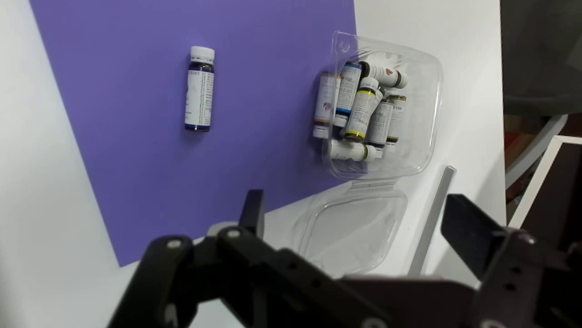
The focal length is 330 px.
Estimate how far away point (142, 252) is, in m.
0.337
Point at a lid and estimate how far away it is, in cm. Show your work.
Location: (201, 53)
Edge pixels: (190, 52), (214, 56)
Size in the image = √((214 − 190)² + (56 − 52)²) = 24 px
Physical size ≈ 2.2 cm
Distance = focal length × physical size / size in the image = 330 × 2.2 / 24 = 30.3 cm
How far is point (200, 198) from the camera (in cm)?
35.6
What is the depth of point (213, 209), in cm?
36.7
